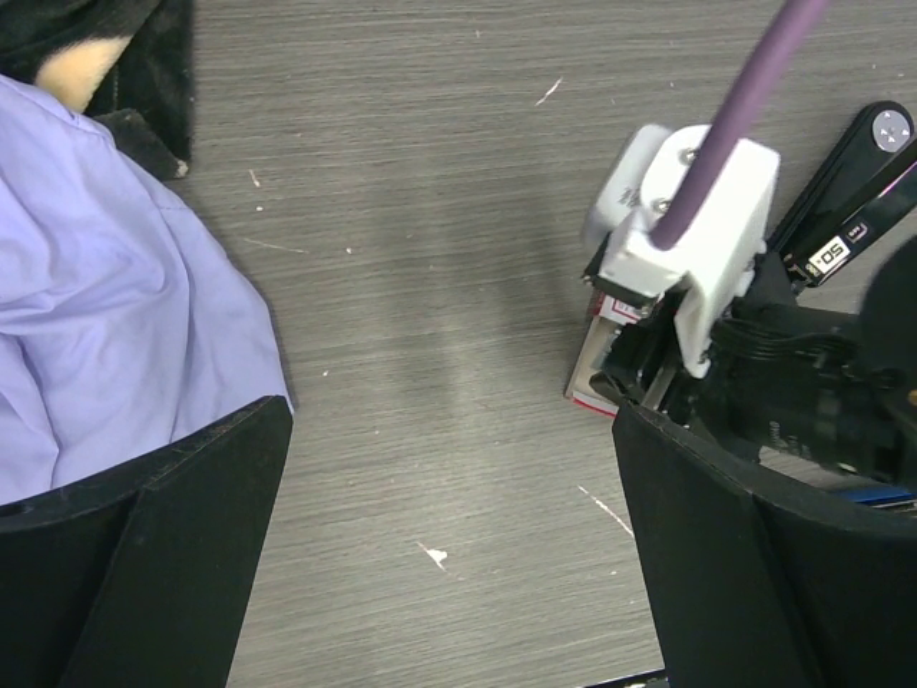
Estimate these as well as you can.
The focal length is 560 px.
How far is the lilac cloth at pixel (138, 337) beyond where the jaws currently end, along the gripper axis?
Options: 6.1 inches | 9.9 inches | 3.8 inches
3.8 inches
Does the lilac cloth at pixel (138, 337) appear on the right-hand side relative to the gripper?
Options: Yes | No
No
